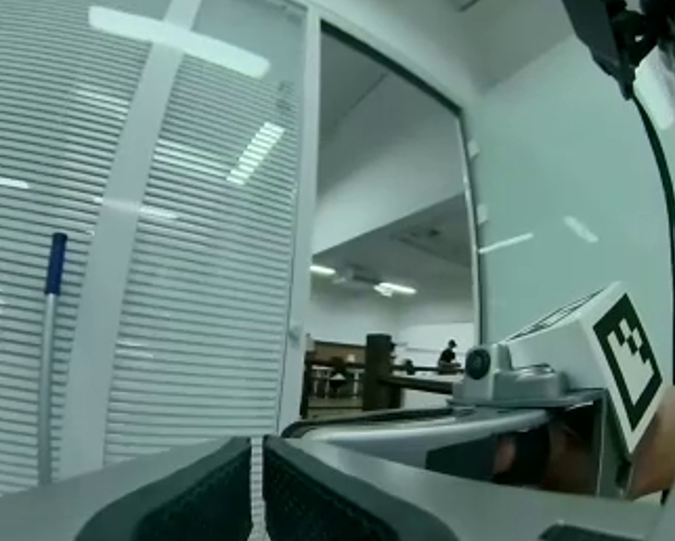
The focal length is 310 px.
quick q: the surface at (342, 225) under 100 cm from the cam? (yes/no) no
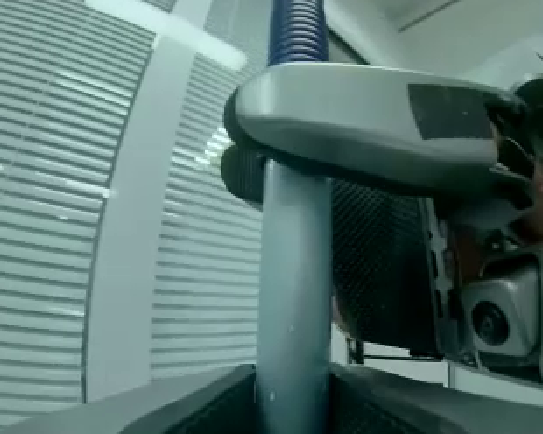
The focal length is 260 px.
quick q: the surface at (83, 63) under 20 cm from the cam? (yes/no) no
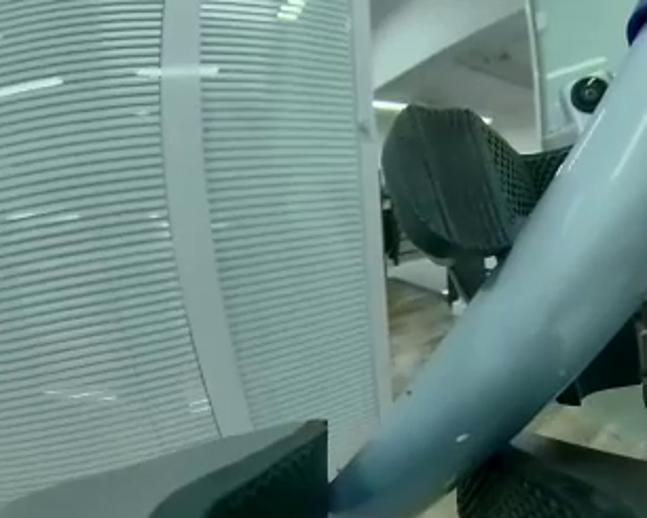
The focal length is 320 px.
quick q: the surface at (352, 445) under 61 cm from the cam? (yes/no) no
